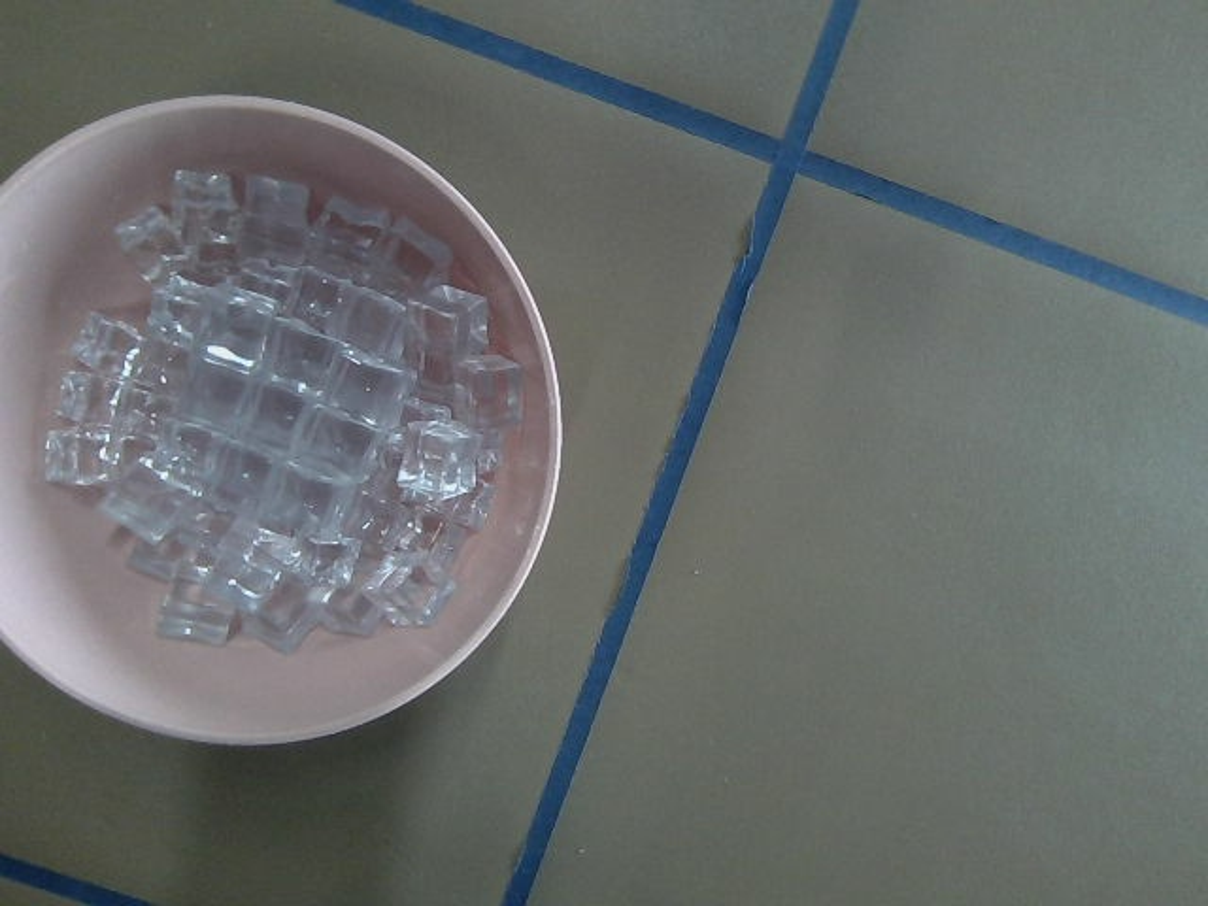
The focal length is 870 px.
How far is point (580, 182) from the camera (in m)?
0.360
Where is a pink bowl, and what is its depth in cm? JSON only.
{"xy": [78, 614], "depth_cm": 30.7}
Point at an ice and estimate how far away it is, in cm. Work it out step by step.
Pixel: (106, 344)
Opposite edges: (81, 332), (135, 359)
Apparent span = √((135 − 81)² + (359 − 332)²) = 60 px
Real span ≈ 2.2 cm
Depth = focal length × real span / apparent span = 870 × 2.2 / 60 = 31.9 cm
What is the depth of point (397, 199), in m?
0.301
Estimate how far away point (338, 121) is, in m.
0.264
